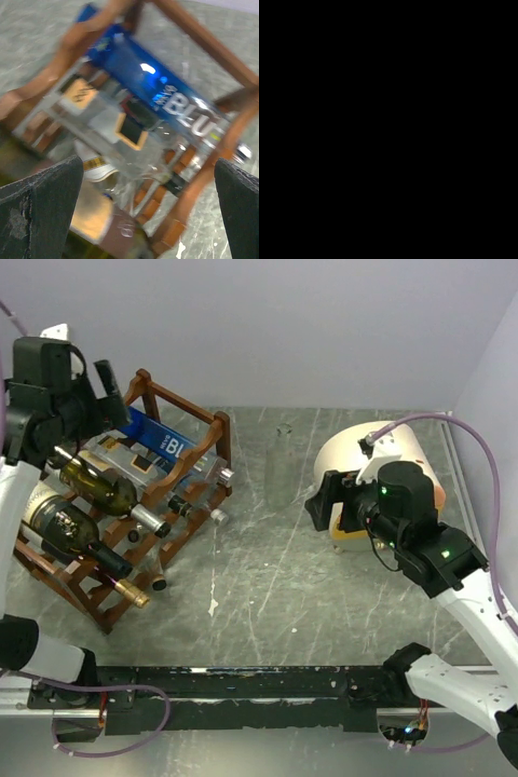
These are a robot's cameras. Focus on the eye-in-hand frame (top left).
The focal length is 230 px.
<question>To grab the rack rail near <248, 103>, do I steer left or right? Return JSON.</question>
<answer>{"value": "right"}</answer>
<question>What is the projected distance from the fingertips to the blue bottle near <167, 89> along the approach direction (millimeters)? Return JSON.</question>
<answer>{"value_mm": 163}</answer>
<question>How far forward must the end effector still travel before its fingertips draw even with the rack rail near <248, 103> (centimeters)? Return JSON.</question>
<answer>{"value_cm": 12.9}</answer>
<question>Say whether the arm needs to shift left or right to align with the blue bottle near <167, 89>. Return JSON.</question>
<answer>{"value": "right"}</answer>
